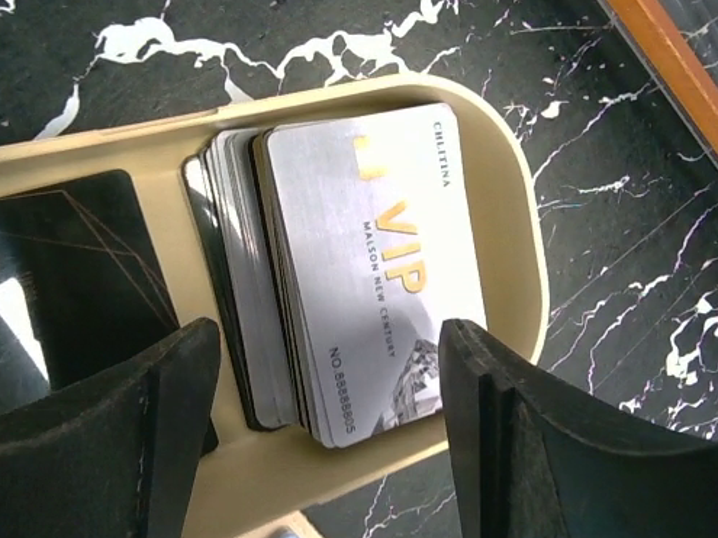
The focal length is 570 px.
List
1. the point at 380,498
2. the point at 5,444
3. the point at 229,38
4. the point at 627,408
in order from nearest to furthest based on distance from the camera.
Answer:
the point at 5,444, the point at 229,38, the point at 380,498, the point at 627,408

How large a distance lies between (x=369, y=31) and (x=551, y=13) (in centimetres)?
7.6

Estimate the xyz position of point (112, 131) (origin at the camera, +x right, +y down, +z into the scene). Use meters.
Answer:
(-0.052, -0.029, 0.119)

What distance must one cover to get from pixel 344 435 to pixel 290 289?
4.3cm

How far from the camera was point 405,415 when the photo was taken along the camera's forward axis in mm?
162

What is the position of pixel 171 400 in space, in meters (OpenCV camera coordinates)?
(-0.035, 0.025, 0.107)

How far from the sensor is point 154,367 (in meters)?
0.103

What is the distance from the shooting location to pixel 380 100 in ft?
0.488

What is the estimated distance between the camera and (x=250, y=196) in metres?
0.154

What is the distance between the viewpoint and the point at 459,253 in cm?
16.3

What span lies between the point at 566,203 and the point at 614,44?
0.066 meters

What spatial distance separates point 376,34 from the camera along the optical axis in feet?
0.602

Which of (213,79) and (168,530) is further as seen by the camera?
(213,79)

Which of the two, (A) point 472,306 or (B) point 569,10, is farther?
(B) point 569,10

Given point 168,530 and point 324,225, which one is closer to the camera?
point 168,530

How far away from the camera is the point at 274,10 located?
170mm

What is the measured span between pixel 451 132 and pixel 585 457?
0.112 m

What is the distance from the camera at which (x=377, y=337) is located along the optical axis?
156 mm

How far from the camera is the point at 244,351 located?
0.168 m

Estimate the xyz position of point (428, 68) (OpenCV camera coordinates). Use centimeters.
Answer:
(2.4, -6.8, 19.2)

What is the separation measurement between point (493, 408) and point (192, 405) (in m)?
0.064

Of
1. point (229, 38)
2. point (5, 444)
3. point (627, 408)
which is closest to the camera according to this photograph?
point (5, 444)
